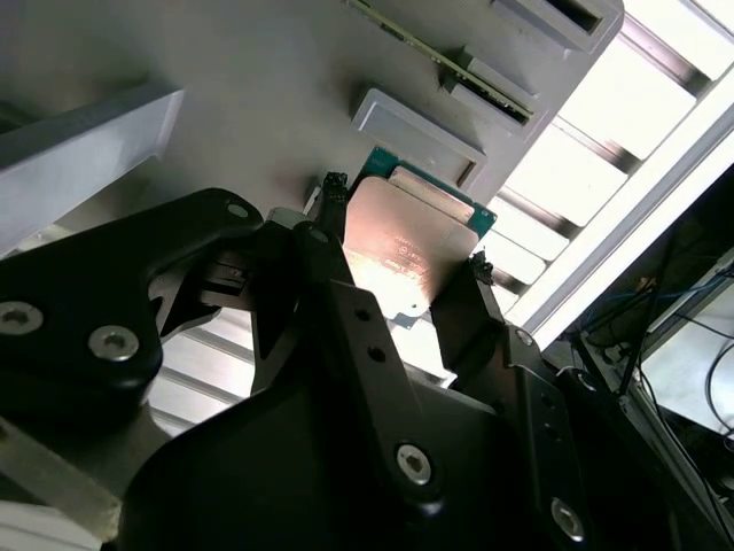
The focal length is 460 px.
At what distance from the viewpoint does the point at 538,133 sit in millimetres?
196

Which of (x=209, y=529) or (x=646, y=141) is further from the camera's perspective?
(x=646, y=141)

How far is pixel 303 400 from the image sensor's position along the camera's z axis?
74 millimetres

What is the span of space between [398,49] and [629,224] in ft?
0.466

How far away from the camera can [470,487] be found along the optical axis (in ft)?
0.229

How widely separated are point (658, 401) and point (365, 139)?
4.668 ft

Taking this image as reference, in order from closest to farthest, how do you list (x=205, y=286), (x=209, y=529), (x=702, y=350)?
(x=209, y=529)
(x=205, y=286)
(x=702, y=350)

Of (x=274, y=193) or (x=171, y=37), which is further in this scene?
(x=274, y=193)

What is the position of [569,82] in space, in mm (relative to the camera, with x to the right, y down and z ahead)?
(84, -78, 185)

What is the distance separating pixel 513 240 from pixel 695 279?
1.136 metres

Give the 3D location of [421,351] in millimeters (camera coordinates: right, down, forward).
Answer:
(33, 46, 270)

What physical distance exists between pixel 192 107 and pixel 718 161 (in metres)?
0.239

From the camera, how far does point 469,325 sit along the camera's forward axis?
0.134 meters

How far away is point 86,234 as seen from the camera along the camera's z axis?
80 millimetres

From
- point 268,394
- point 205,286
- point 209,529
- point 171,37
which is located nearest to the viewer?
point 209,529

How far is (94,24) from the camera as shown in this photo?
7.04 inches

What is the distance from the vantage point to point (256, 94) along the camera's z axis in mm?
191

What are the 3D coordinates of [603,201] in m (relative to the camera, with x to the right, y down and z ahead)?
(0.116, -0.035, 0.220)

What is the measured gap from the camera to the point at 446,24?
0.576ft

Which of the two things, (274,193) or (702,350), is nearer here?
(274,193)

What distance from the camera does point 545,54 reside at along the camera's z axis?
180 millimetres

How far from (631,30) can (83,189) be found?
0.703 feet

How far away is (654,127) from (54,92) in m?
0.262
